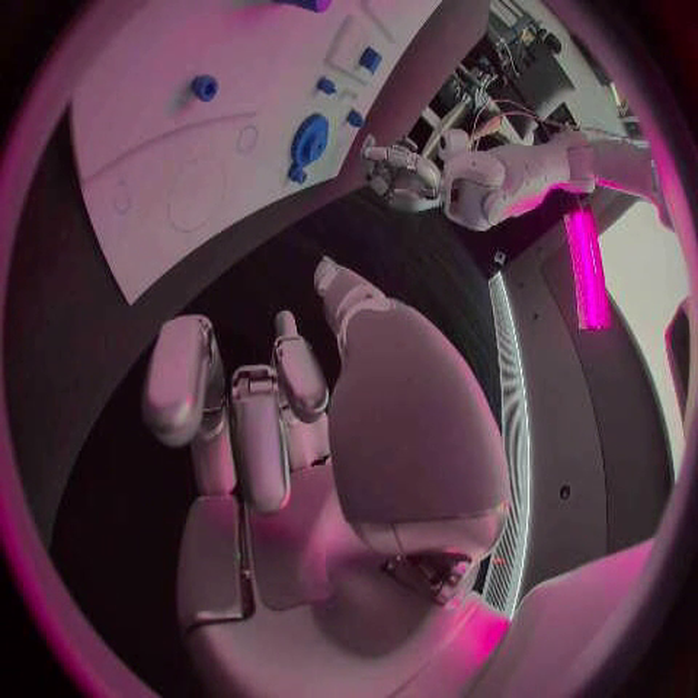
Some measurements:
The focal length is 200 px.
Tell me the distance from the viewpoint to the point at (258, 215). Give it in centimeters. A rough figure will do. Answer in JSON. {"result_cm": 24}
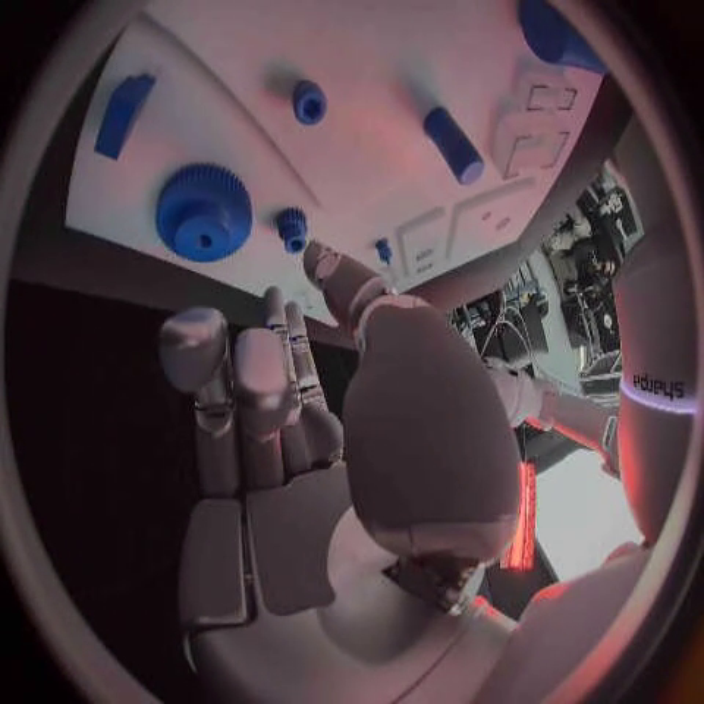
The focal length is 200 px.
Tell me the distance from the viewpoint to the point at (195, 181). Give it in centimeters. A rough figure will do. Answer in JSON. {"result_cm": 7}
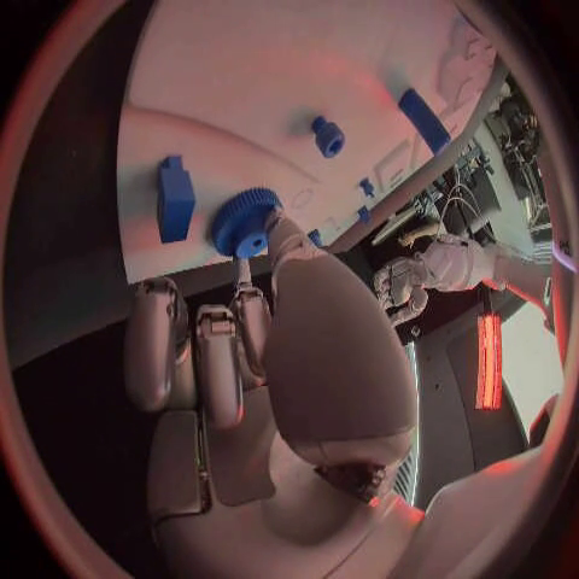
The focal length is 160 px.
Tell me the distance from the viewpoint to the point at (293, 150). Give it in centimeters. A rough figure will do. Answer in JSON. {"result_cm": 9}
